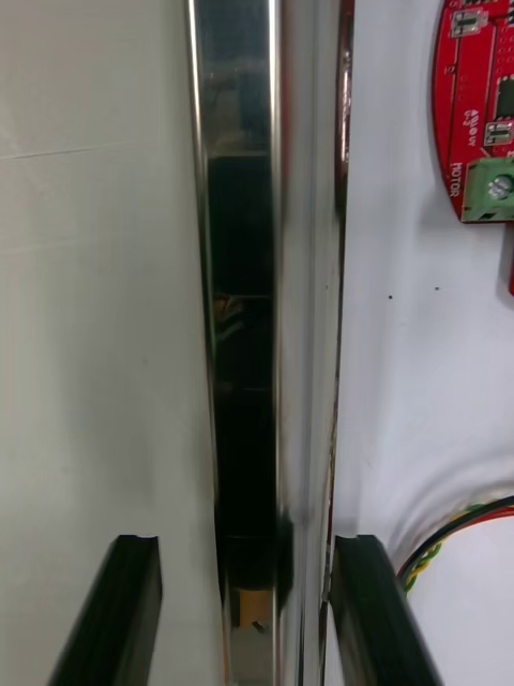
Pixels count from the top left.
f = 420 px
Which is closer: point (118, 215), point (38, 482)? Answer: point (118, 215)
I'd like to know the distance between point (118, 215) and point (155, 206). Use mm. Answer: 8
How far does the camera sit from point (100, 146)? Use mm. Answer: 83
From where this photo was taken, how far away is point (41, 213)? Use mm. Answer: 89
